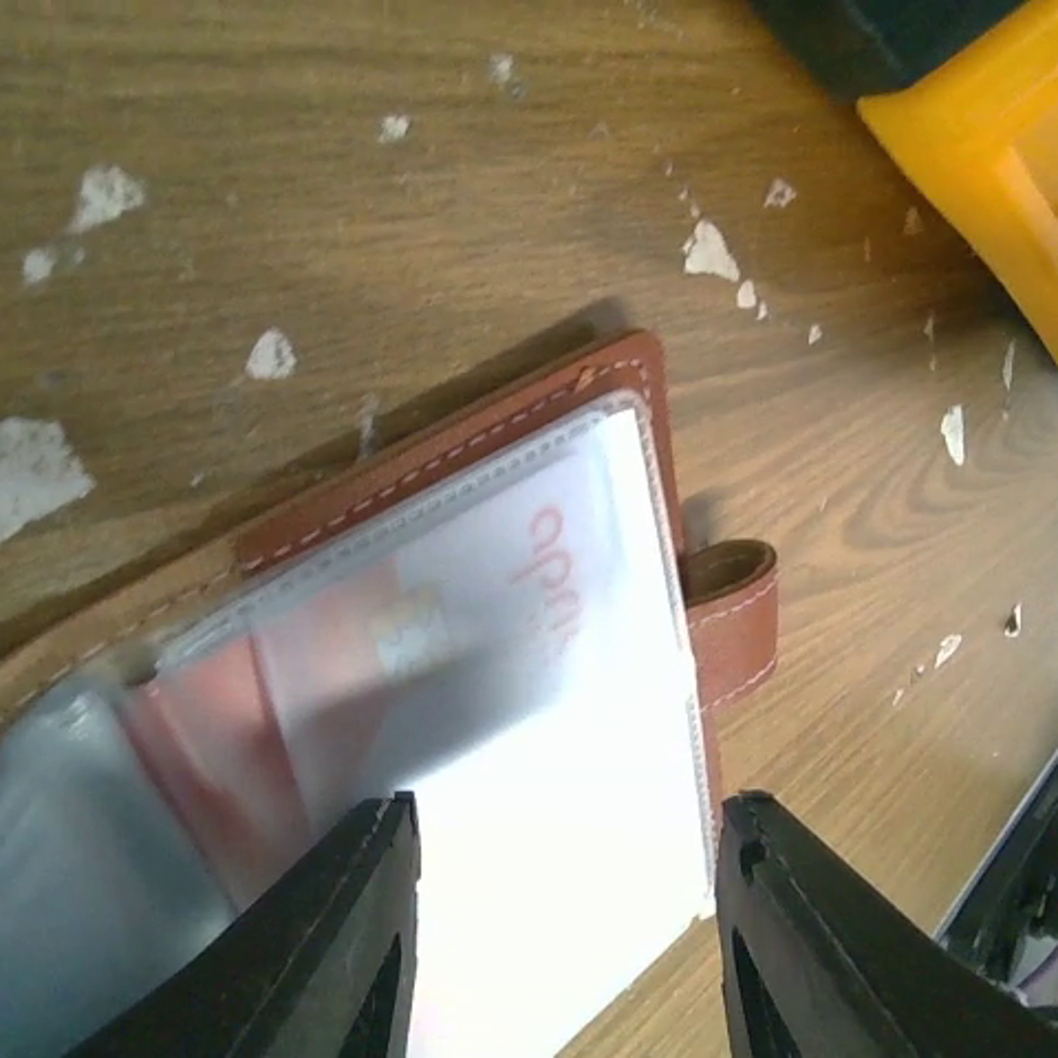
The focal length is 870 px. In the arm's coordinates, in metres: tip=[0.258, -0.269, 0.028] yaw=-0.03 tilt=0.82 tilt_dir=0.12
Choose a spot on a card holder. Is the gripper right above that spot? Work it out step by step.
Card holder: at (109, 640)
Spot straight below the gripper: (487, 800)
Offset right in the picture: about -0.036 m
Offset up in the picture: about 0.032 m
Picture right, in the arm's axes = (cos(yaw), sin(yaw)) = (cos(-0.03), sin(-0.03)) = (1.000, -0.030)
Picture up, in the arm's axes = (-sin(yaw), cos(yaw)) = (0.030, 1.000)
Move = offset right * picture right + offset up * picture up = -0.036 * (1.000, -0.030) + 0.032 * (0.030, 1.000) = (-0.035, 0.033) m
Goal = tip + move = (0.258, -0.269) + (-0.035, 0.033) = (0.223, -0.236) m
Length of the move = sqrt((-0.035)^2 + 0.033^2) = 0.048 m
Lined up (within 0.02 m)? 0.048 >= 0.02, so no
